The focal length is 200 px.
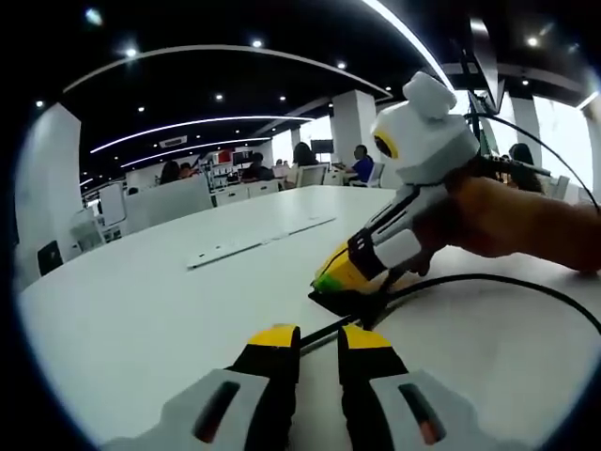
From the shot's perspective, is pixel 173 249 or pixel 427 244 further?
pixel 173 249

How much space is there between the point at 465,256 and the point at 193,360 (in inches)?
12.23

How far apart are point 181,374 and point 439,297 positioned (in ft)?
0.723

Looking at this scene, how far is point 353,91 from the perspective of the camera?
3625mm

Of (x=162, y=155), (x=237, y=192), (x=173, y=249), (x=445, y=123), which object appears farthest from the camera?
(x=162, y=155)

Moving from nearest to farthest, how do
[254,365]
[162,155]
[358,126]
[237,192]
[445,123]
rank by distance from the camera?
[254,365] < [445,123] < [237,192] < [358,126] < [162,155]

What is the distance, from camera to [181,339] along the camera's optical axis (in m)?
0.122

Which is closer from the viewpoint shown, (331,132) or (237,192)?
(237,192)

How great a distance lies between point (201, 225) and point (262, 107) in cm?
531.9

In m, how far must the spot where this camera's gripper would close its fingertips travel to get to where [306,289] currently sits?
0.067

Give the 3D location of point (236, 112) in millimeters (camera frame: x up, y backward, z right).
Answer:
(3189, -4356, -2102)

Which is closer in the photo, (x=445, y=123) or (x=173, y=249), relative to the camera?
(x=445, y=123)

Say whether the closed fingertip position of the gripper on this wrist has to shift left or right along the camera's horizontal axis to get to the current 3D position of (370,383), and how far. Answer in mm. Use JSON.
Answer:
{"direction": "right", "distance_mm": 21}

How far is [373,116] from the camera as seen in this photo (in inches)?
159.72

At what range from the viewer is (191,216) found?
0.642 metres

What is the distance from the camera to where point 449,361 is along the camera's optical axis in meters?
0.085

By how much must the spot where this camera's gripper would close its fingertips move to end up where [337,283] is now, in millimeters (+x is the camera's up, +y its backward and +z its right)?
(8, -33, 22)

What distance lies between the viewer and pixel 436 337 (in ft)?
0.351

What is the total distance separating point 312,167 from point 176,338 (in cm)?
230.9

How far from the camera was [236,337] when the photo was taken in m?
0.132

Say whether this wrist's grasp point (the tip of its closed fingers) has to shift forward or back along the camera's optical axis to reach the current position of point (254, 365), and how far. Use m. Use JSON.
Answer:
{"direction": "back", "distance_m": 0.060}

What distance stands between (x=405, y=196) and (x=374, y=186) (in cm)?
318.4

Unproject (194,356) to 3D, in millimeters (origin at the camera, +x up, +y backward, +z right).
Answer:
(-96, -108, -91)

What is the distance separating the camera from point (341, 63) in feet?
7.901

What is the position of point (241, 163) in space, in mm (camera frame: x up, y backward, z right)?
(1772, -4750, -1896)

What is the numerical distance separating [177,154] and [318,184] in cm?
581.7

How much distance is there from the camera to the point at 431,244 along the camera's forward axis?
0.119 m
